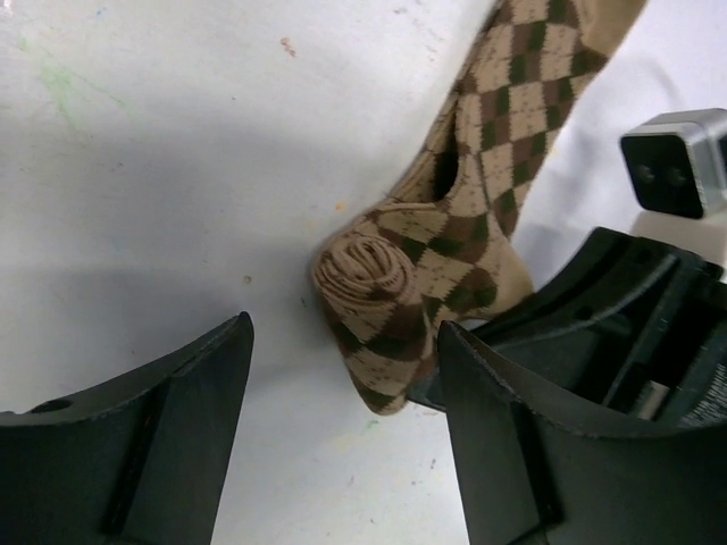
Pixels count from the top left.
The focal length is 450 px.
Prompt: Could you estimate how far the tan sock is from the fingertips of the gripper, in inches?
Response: 2.3 inches

